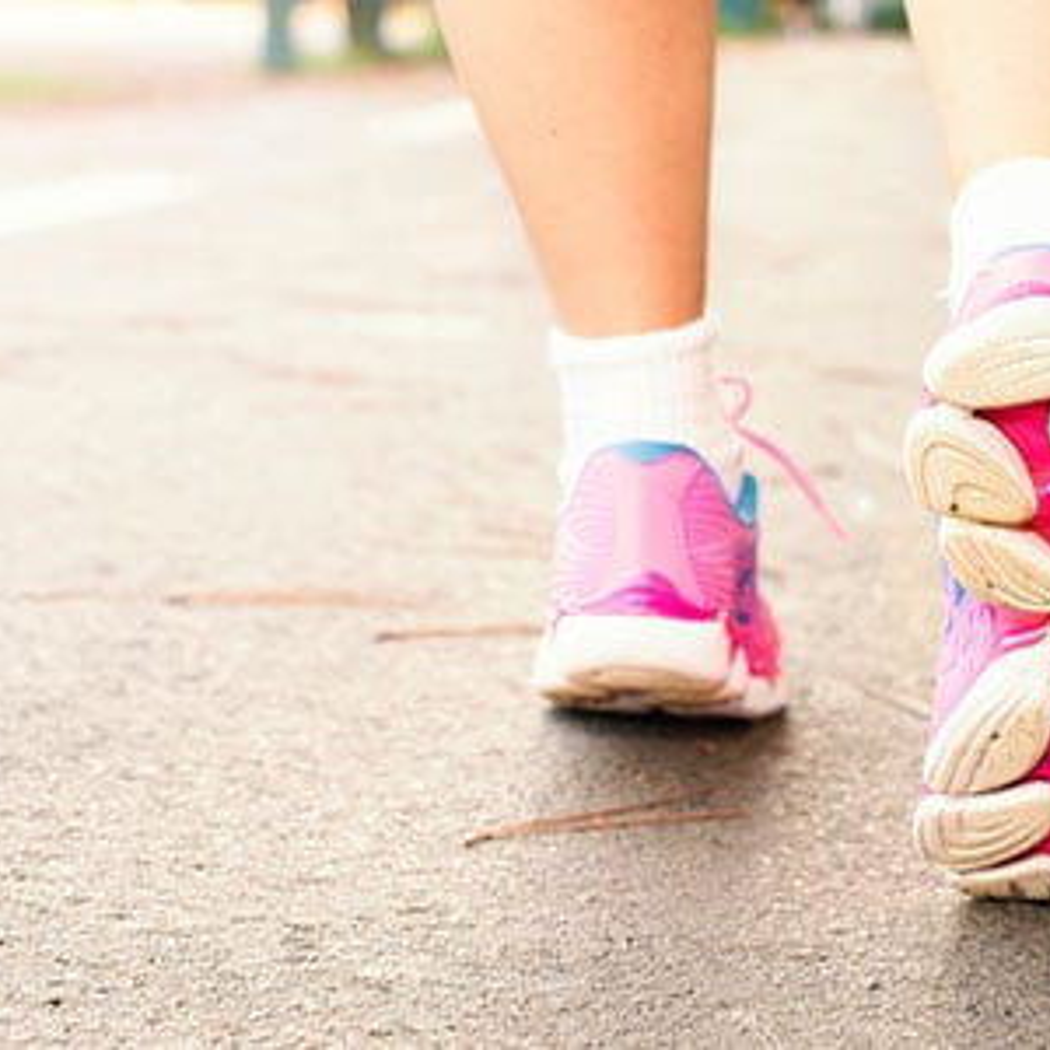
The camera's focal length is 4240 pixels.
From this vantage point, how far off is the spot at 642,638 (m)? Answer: 1.712 meters.
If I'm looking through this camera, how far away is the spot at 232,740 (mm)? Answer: 1715 millimeters.
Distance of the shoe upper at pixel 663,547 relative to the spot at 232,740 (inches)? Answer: 7.5 inches.
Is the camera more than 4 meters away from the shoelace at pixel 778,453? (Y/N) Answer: N.
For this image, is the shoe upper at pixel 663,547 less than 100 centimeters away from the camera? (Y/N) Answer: N.
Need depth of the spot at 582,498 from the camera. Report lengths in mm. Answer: 1747 millimeters.
